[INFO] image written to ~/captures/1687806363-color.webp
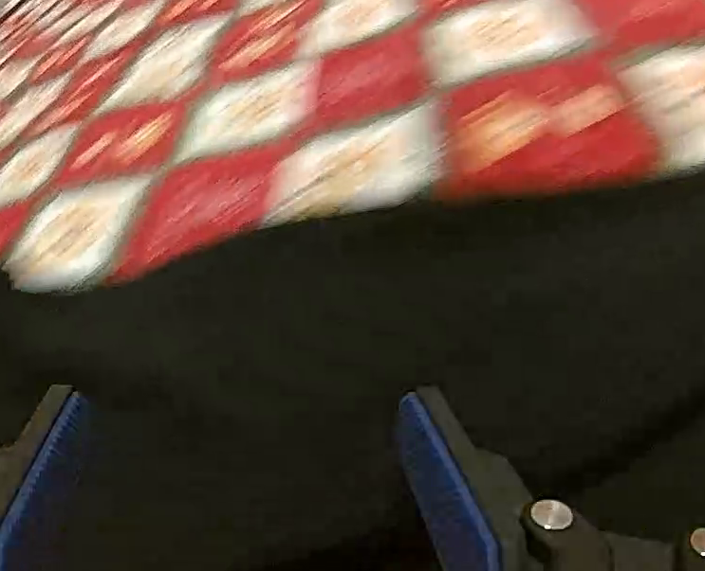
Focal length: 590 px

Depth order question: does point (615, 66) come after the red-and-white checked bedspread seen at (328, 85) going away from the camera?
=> No.
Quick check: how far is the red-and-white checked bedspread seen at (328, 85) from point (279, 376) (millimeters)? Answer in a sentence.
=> distance from the red-and-white checked bedspread seen at (328, 85) to point (279, 376) is roughly 210mm
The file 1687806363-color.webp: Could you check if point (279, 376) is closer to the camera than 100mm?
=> No.
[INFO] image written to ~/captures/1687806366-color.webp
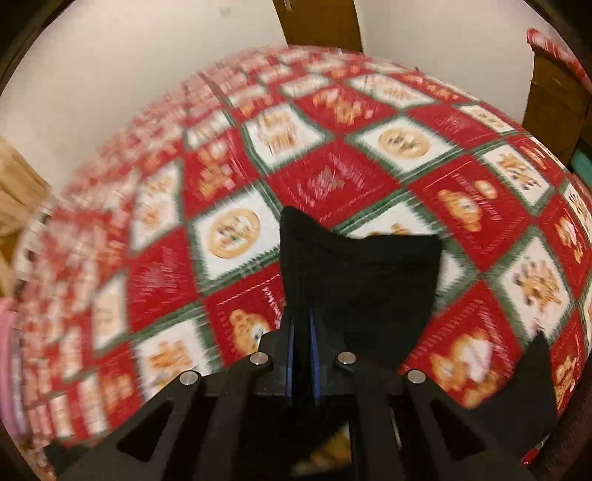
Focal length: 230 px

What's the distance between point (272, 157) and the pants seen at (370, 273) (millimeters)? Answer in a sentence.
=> A straight line from point (272, 157) to the pants seen at (370, 273) would be 170mm long.
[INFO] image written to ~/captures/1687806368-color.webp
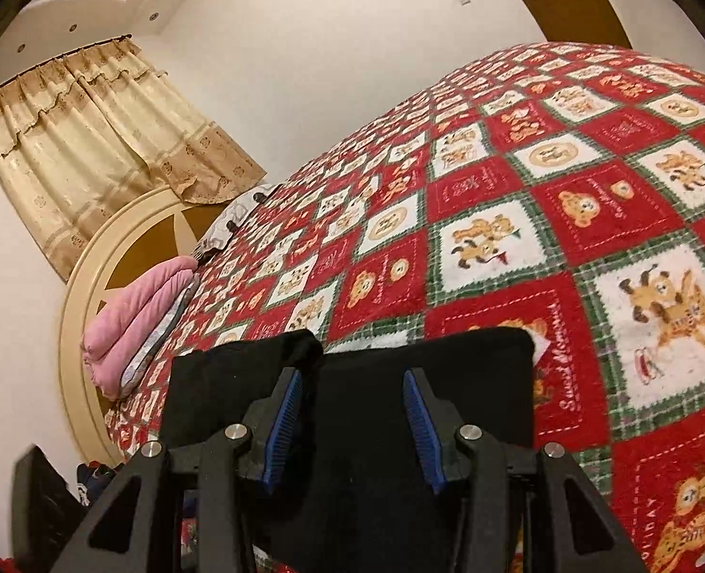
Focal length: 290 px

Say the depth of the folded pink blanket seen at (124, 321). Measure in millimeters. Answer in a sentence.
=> Judging by eye, the folded pink blanket seen at (124, 321) is 714mm from the camera.
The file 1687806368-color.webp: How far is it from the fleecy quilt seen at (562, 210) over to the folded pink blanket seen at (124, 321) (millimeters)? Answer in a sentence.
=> The real-world distance between the fleecy quilt seen at (562, 210) and the folded pink blanket seen at (124, 321) is approximately 1034mm.
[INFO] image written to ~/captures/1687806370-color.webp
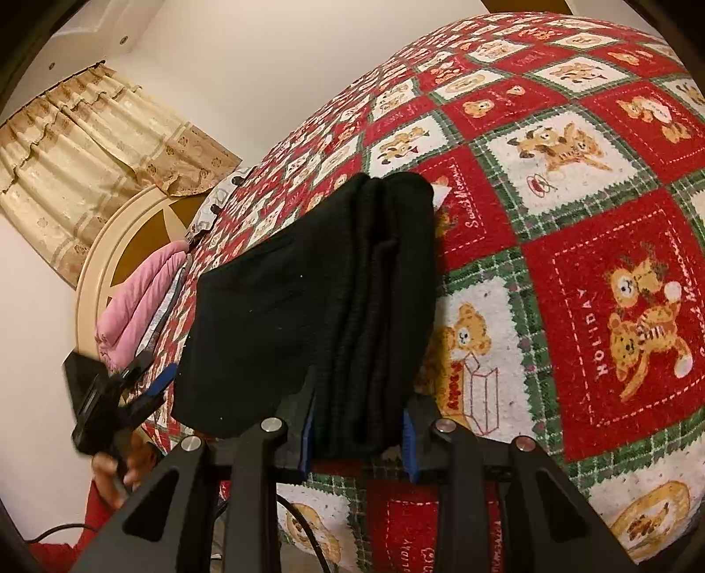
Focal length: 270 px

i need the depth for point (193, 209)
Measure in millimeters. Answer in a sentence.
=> Point (193, 209) is at a depth of 1395mm.
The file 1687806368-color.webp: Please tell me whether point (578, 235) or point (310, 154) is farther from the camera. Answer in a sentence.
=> In terms of distance to the camera, between point (578, 235) and point (310, 154) the larger belongs to point (310, 154).
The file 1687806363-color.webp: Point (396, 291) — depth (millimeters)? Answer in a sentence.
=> The depth of point (396, 291) is 205mm.
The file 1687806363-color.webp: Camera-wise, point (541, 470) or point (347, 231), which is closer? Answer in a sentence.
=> From the camera's viewpoint, the closer of point (541, 470) and point (347, 231) is point (541, 470).
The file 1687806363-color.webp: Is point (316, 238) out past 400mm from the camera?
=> No.
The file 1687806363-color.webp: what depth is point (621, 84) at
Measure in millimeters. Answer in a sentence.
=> Point (621, 84) has a depth from the camera of 243mm.
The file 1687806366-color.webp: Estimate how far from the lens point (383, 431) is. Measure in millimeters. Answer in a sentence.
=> The depth of point (383, 431) is 44mm.
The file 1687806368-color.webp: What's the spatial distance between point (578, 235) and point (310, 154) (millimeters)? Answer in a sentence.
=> Measured in 3D, the distance from point (578, 235) to point (310, 154) is 2400mm.
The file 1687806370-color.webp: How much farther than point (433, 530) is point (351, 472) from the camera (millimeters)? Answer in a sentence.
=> Depth-wise, point (351, 472) exceeds point (433, 530) by 39mm.
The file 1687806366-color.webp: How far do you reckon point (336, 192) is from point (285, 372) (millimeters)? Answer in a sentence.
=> Going straight from point (336, 192) to point (285, 372) covers 153mm.
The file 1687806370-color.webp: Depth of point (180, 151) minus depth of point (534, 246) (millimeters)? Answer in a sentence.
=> Point (180, 151) sits deeper in the scene than point (534, 246), by 1240mm.
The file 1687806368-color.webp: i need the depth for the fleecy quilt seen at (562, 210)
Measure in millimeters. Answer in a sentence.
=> Relative to the camera, the fleecy quilt seen at (562, 210) sits at a depth of 159mm.
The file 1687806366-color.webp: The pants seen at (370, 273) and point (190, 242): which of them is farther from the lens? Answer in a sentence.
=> When the pants seen at (370, 273) and point (190, 242) are compared by camera distance, the farther is point (190, 242).
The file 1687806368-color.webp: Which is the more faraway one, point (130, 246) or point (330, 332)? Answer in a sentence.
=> As for point (130, 246) and point (330, 332), the farther away is point (130, 246).
